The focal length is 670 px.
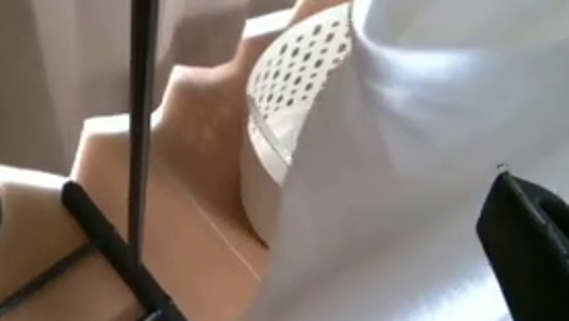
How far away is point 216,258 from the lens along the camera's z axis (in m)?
1.22

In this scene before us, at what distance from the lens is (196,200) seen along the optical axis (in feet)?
4.18

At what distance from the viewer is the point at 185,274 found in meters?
1.20

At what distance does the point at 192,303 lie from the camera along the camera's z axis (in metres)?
1.17

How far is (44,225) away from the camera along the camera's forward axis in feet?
3.83
